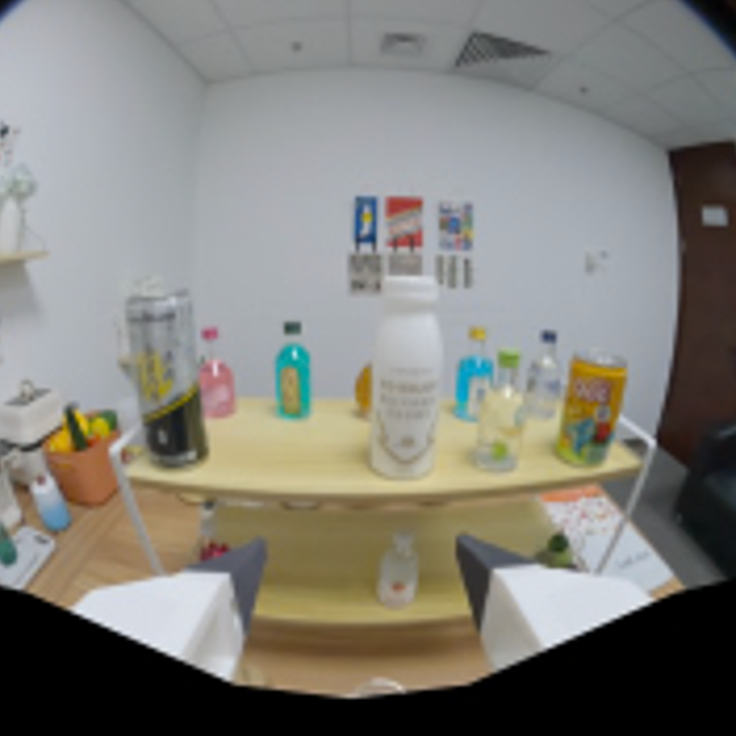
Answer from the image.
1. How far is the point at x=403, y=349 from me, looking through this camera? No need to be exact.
around 25 centimeters
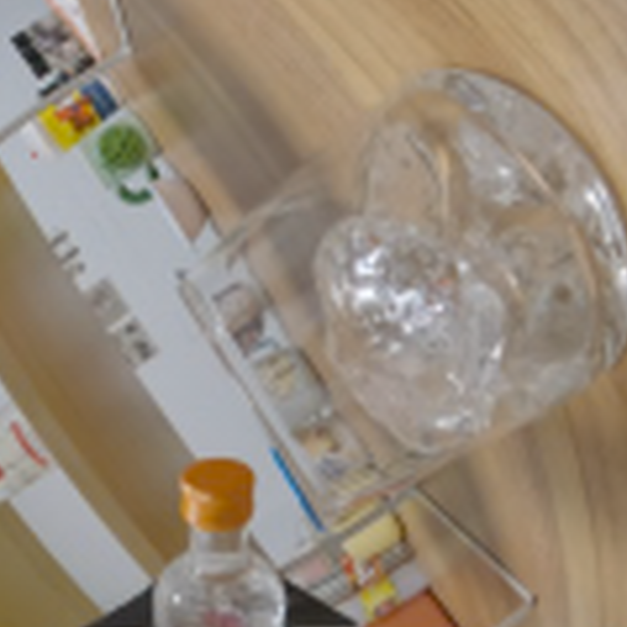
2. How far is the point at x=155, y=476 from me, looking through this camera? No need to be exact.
around 24 centimeters
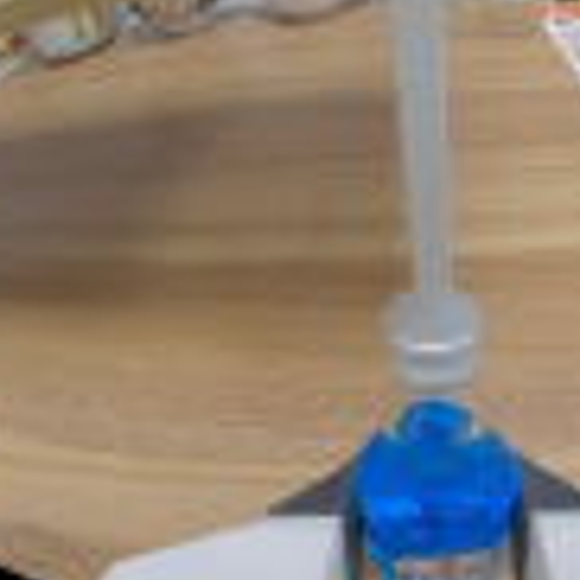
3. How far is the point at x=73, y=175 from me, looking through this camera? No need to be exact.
around 37 centimeters
